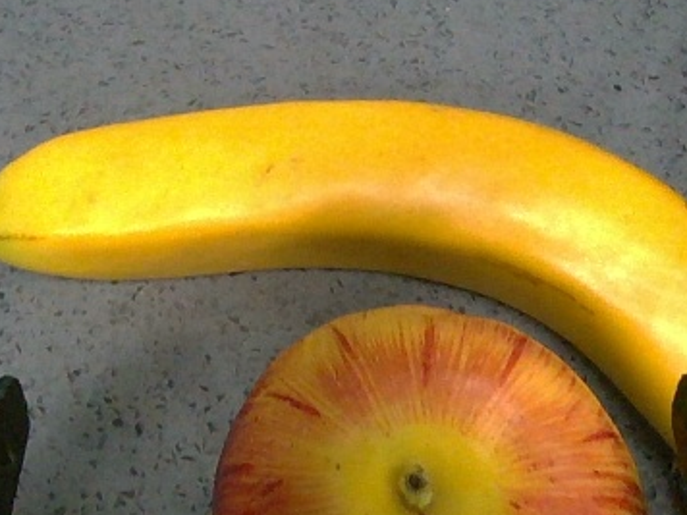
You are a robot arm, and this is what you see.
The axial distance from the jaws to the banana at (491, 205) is 2.4 in.
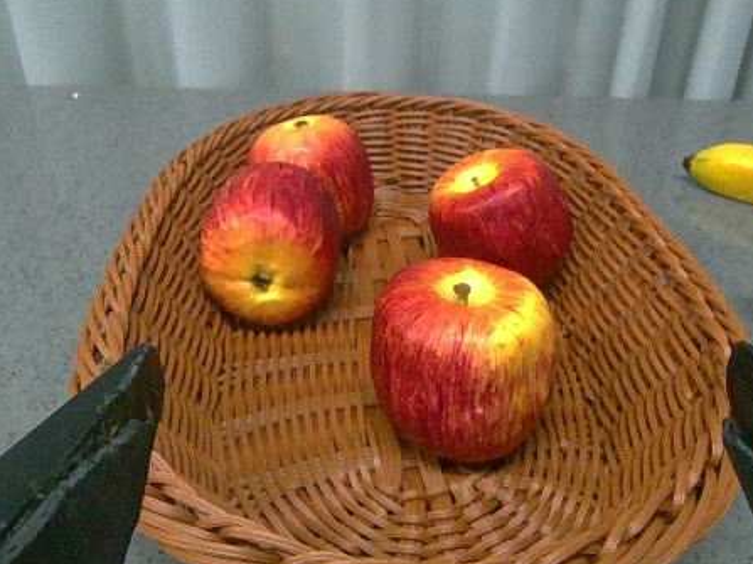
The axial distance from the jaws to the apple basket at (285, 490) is 3.2 in.
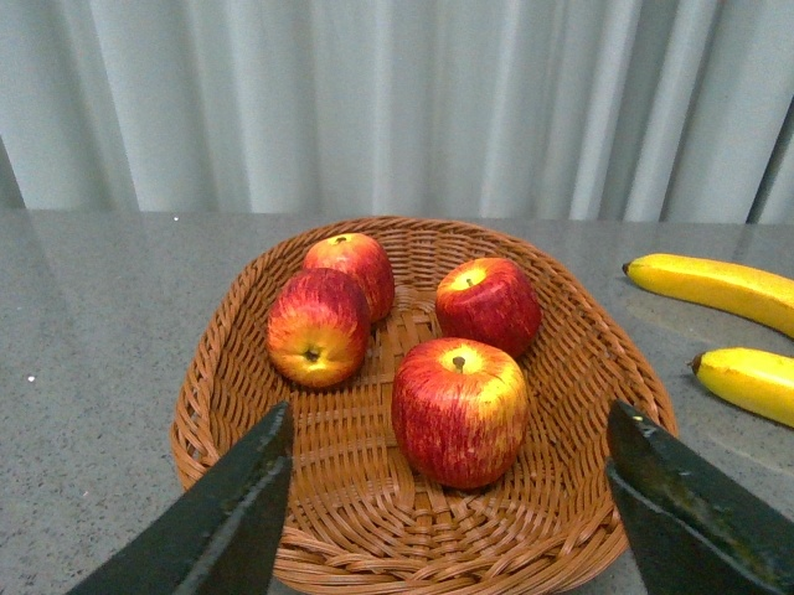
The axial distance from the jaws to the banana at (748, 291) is 11.6 in.
